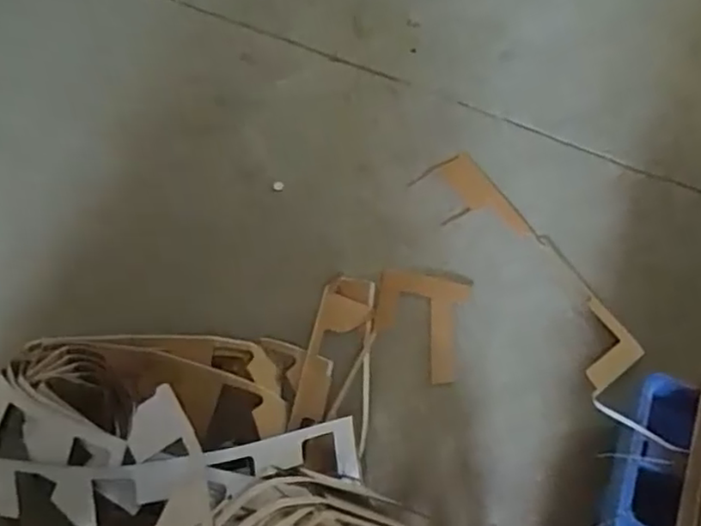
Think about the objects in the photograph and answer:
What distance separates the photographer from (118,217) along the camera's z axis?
1.15 m

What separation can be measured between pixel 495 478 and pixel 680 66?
2.823 ft

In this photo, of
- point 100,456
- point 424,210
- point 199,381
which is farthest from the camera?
point 424,210

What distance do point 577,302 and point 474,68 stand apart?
1.946ft

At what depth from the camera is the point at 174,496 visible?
71.3 cm

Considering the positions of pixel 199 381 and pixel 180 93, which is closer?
pixel 199 381

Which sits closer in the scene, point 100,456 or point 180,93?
point 100,456

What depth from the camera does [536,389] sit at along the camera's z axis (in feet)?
3.09

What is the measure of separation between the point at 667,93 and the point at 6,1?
1248mm

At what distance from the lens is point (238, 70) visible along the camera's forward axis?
3.935 feet

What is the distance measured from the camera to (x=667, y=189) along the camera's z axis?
1.13 meters

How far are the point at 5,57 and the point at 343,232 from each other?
2.344 feet

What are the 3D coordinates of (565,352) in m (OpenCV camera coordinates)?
(0.330, 0.137, 0.968)

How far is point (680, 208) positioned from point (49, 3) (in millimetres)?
1205

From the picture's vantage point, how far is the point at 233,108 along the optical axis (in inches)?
46.32

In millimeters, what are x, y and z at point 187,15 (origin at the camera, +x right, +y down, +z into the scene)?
(-316, -480, 1232)

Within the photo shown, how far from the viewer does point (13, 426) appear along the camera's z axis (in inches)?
30.41

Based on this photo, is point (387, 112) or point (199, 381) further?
point (387, 112)

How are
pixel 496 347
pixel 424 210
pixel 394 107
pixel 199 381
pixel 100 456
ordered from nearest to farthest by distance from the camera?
pixel 100 456
pixel 199 381
pixel 496 347
pixel 424 210
pixel 394 107

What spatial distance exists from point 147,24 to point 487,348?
89.0cm

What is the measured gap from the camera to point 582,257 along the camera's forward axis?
3.639 ft

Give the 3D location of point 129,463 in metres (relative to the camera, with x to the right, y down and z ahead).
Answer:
(-0.249, 0.226, 0.711)

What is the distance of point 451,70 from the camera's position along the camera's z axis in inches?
53.46
